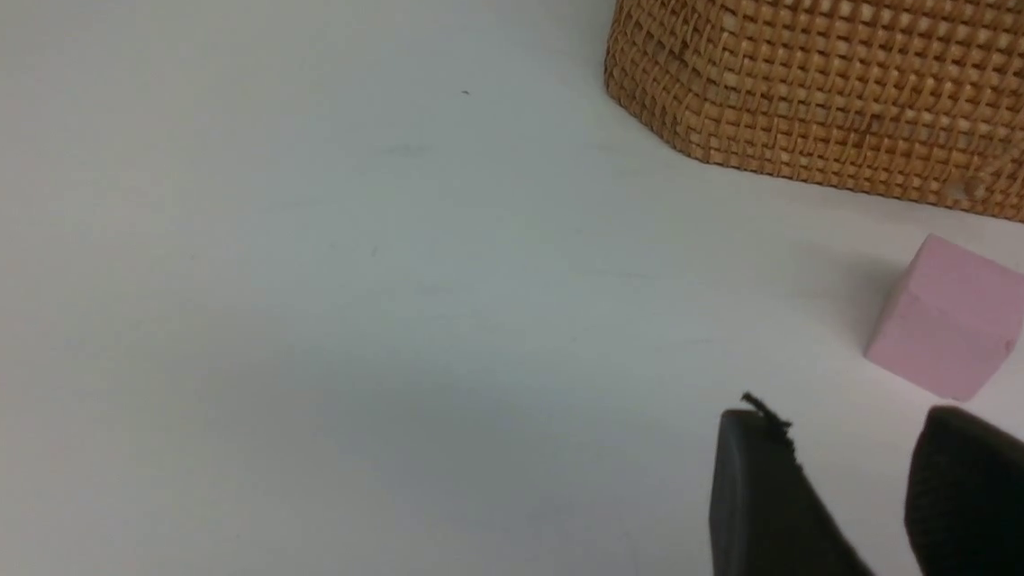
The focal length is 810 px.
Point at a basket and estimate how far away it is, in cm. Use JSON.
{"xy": [859, 53], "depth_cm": 29.8}
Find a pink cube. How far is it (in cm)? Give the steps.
Location: (948, 315)
Edges: (922, 386), (982, 256)
Apparent span = sqrt((982 - 922)**2 + (386 - 256)**2) = 143 px
Actual span ~ 4.7 cm
Depth = focal length * actual span / apparent span = 810 * 4.7 / 143 = 26.6 cm
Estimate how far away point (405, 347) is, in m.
0.252
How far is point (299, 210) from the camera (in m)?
0.287
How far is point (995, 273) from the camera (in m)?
0.266
